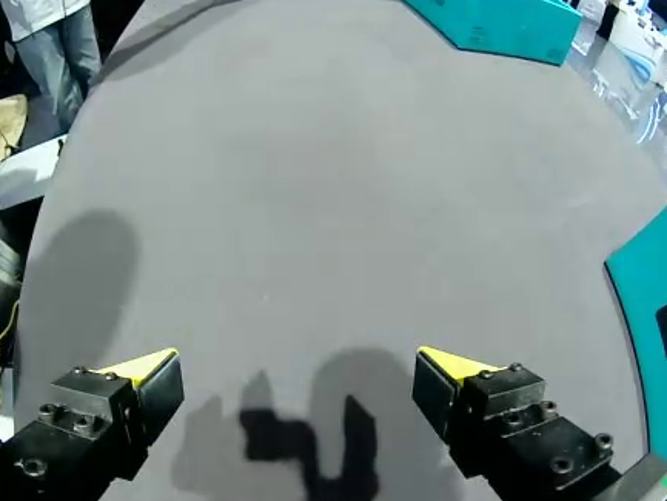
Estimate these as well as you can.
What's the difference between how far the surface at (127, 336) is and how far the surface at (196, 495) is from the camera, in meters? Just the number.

0.049

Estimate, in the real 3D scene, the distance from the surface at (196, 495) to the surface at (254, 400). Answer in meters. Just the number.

0.087

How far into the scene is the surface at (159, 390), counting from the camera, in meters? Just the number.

0.089

